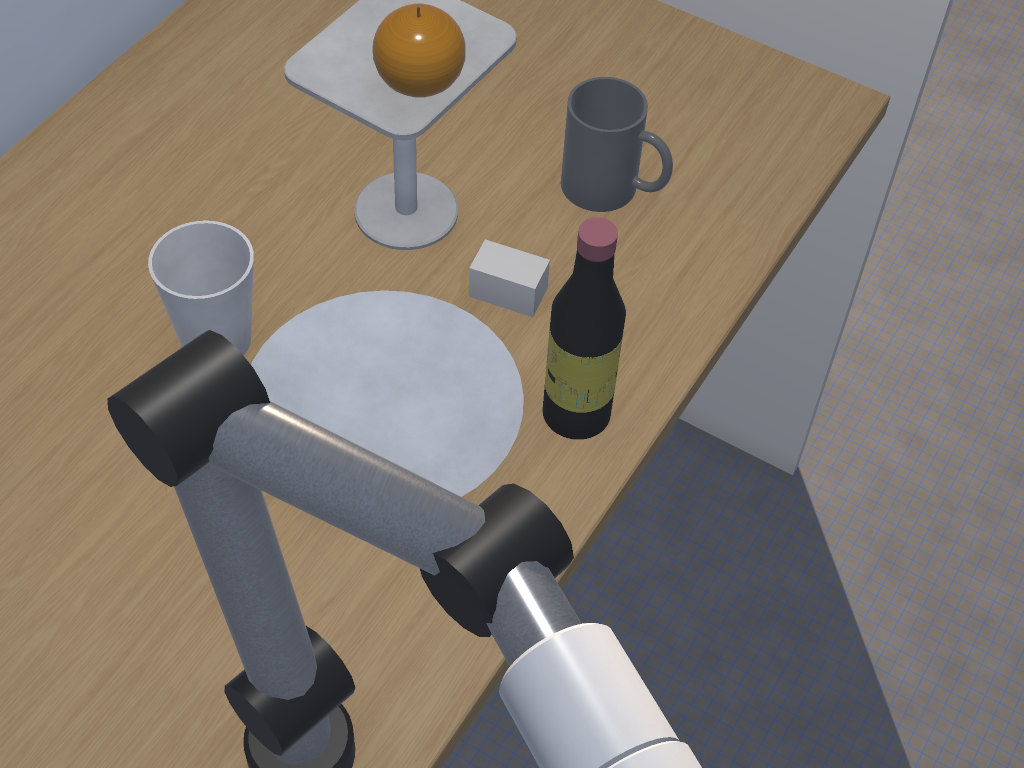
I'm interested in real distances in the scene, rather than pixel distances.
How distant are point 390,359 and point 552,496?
199 millimetres

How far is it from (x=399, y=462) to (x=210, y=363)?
475 mm

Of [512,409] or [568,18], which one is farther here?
[568,18]

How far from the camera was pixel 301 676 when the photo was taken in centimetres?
100.9

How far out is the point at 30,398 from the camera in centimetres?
132.2

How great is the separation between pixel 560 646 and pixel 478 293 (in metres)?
0.64

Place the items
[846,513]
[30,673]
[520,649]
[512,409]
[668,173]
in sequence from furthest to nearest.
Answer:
[846,513], [668,173], [512,409], [30,673], [520,649]

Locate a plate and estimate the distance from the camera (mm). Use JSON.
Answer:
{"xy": [400, 382], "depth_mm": 1342}

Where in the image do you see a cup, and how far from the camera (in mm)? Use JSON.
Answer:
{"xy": [203, 272], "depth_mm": 1344}

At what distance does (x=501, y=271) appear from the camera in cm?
137.7

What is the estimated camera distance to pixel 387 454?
1.30 meters

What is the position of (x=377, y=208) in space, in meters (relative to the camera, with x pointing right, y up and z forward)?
(-0.129, 0.168, 1.462)

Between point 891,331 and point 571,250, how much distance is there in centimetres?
117.4

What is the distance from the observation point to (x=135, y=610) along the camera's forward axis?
1.20 metres

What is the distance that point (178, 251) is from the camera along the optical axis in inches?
51.77

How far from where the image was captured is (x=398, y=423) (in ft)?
4.32

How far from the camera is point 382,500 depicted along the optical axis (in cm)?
84.2

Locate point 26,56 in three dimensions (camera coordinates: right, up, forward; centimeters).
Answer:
(-46.5, 31.4, 146.2)

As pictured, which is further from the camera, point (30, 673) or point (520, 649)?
point (30, 673)
